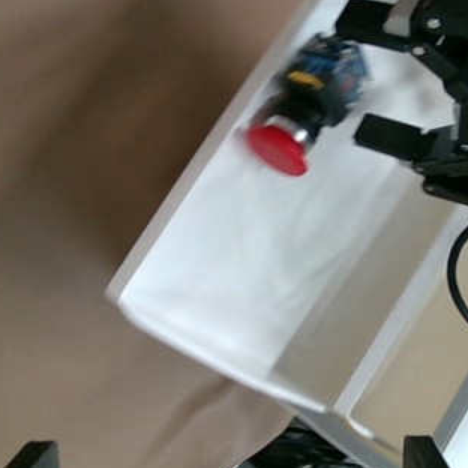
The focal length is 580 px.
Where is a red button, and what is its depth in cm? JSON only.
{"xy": [272, 143], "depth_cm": 30.5}
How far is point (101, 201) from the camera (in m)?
0.453
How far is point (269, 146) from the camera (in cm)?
30.8
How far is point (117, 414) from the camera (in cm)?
58.7
